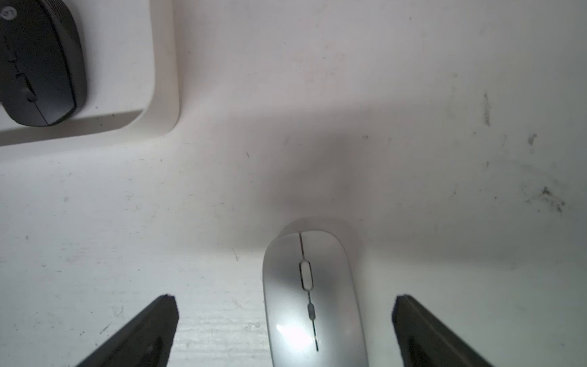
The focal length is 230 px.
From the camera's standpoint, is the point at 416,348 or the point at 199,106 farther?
the point at 199,106

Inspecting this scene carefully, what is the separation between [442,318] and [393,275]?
0.040m

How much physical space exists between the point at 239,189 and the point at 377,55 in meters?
0.136

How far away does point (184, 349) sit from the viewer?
160 mm

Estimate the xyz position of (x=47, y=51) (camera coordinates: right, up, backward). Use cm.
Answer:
(-17.3, 8.7, -14.8)

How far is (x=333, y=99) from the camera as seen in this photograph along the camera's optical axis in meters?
0.167

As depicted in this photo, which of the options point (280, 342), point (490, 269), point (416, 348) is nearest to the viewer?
point (416, 348)

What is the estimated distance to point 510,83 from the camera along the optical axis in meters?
0.166

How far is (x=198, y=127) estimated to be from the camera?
0.168 metres

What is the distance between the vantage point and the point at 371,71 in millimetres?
168

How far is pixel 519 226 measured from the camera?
0.162m

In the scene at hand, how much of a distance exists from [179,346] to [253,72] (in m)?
0.192

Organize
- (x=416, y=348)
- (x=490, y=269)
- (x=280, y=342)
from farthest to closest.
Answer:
(x=490, y=269) → (x=280, y=342) → (x=416, y=348)

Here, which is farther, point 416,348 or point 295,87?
point 295,87

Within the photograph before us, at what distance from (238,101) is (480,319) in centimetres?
21.5

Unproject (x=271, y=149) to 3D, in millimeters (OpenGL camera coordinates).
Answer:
(-17, 23, -166)

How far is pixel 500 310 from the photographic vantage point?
159mm

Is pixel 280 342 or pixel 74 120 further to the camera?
pixel 74 120

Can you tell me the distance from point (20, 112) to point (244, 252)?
0.610ft

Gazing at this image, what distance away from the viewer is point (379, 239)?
6.38 inches

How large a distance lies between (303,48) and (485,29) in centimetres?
13.0

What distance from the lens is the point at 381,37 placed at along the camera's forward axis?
16.9 cm

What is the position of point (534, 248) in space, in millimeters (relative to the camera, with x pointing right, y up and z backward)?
(159, -40, -161)
